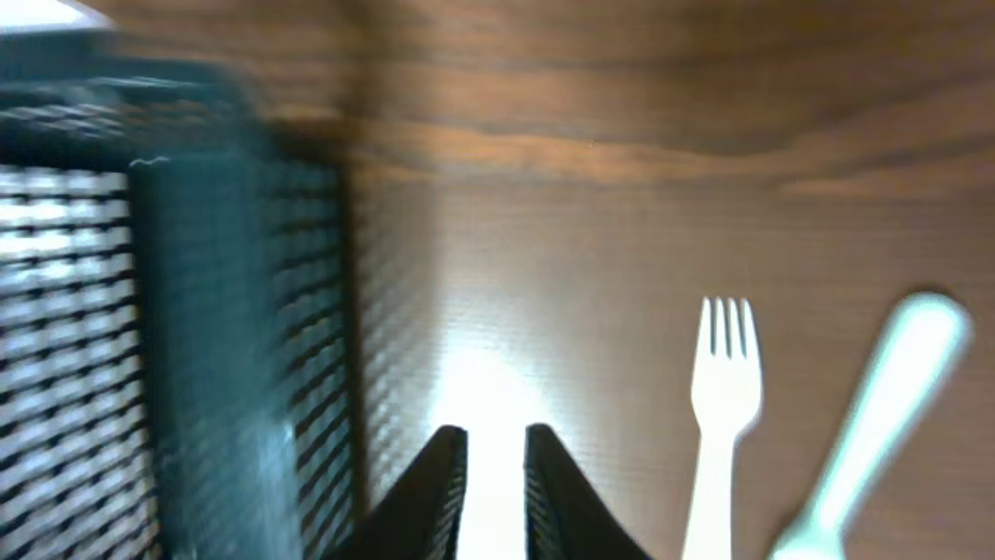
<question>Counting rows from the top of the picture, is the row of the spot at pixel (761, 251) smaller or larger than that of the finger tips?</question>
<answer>Smaller.</answer>
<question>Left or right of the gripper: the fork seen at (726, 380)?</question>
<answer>Right.</answer>
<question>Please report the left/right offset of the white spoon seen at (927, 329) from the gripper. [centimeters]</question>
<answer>18.0 centimeters to the right.</answer>
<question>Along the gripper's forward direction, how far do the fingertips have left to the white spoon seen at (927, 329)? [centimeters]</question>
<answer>11.0 centimeters.</answer>
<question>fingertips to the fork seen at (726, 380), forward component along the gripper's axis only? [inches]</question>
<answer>4.5 inches.</answer>
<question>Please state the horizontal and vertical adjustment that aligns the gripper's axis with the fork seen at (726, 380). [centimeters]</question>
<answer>10.4 centimeters to the right and 6.4 centimeters down.</answer>
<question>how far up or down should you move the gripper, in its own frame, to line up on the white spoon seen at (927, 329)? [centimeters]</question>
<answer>3.4 centimeters down.</answer>
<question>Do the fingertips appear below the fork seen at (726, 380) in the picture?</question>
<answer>Yes.</answer>
